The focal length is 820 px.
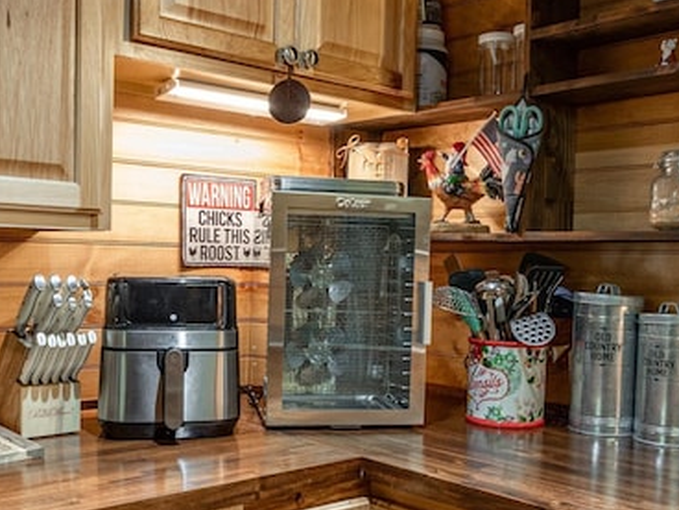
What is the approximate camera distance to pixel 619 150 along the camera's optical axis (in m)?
1.88

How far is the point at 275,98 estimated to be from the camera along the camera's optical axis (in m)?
1.79

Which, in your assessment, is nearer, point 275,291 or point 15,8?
point 15,8

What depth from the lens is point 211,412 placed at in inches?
63.5

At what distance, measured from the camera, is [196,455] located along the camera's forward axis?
1495 mm

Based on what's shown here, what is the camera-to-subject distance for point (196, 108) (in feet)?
6.67

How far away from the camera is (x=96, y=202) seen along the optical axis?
1.56 meters

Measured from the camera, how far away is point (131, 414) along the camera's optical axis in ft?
5.17

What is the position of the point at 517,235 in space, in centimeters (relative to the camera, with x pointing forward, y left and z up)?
(185, -40, 4)

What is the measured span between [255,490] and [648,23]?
1.23m

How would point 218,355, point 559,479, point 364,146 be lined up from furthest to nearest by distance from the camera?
point 364,146
point 218,355
point 559,479

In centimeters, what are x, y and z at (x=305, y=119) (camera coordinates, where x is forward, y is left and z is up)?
(204, 9, 34)

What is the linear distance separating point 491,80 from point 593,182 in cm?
36

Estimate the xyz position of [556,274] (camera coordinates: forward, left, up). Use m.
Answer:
(1.87, -0.50, -0.04)

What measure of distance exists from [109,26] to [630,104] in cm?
115

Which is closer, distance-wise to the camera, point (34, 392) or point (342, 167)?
point (34, 392)

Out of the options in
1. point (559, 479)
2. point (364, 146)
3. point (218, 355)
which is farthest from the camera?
point (364, 146)

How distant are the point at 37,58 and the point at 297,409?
0.86 meters

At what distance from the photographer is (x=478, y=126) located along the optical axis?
2096 millimetres

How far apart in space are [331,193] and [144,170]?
0.51 meters

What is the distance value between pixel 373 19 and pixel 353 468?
1045 mm

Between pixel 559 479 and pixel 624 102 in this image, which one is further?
pixel 624 102

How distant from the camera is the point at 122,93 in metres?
1.91
